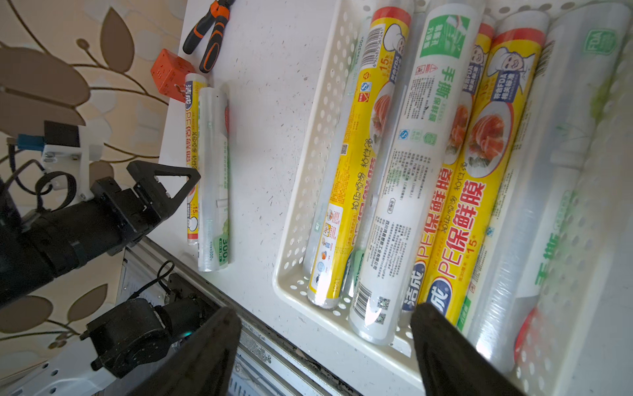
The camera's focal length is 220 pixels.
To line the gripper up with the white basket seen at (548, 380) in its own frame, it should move 167 mm to the right and 97 mm down.
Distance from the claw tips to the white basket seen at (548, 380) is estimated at 195 mm.
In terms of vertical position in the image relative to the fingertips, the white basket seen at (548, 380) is further down.
